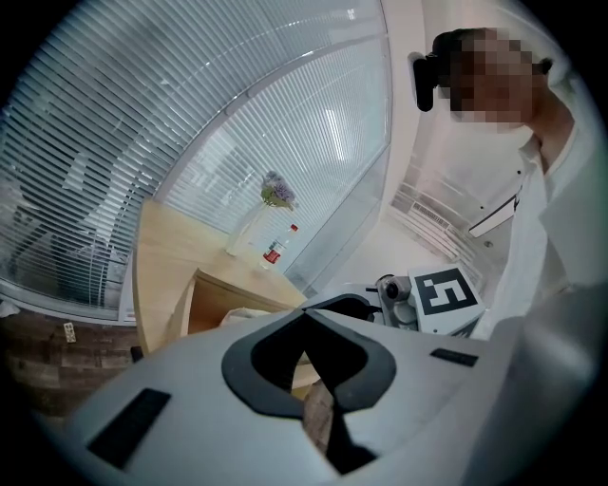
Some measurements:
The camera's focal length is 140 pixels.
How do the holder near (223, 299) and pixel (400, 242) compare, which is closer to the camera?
the holder near (223, 299)
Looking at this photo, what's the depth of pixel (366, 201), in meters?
1.88 m
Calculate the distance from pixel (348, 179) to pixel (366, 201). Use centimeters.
84 cm
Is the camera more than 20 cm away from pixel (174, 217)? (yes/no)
yes
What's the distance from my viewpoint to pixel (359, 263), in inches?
131 in
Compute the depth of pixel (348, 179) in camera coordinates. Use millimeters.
1189 mm
